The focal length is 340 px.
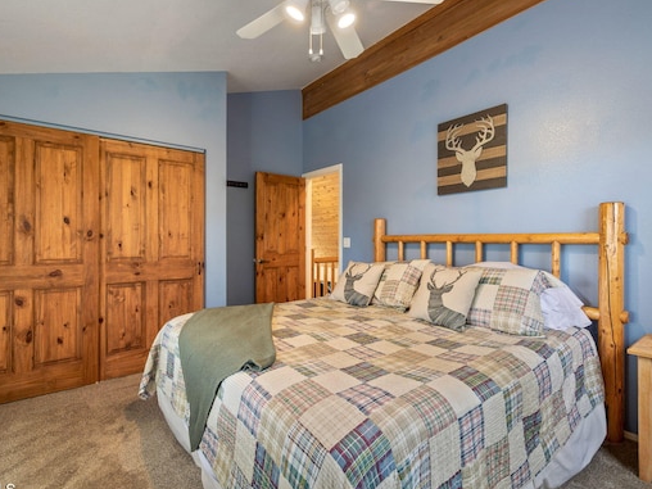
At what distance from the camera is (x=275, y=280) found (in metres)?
4.35

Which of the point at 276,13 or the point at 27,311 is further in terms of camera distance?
the point at 27,311

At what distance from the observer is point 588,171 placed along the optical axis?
6.92 feet

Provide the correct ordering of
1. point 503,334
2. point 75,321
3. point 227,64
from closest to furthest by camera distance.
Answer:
point 503,334 → point 75,321 → point 227,64

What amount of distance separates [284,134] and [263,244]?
1483mm

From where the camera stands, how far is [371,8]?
276 centimetres

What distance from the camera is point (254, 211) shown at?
13.9ft

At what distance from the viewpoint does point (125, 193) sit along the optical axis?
9.78 ft

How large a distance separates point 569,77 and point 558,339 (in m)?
1.67

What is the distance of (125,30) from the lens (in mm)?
2356

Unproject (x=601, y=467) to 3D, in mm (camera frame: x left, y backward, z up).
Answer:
(-1432, -1750, -1159)

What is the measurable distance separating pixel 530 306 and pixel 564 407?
1.65 feet

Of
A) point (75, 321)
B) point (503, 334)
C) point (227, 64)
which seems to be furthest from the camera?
point (227, 64)

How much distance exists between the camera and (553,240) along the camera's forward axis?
2.16 m

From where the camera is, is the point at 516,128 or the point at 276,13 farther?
the point at 516,128

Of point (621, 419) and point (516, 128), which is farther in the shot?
point (516, 128)

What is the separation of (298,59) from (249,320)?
9.21 ft

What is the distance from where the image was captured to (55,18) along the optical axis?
81.6 inches

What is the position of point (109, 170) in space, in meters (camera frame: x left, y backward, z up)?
(1.82, -2.90, 0.63)

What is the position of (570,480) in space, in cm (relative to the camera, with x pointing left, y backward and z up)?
(-121, -166, -116)

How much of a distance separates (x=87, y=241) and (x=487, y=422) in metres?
3.04

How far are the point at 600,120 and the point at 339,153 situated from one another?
2505 mm

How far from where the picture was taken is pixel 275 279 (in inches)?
171
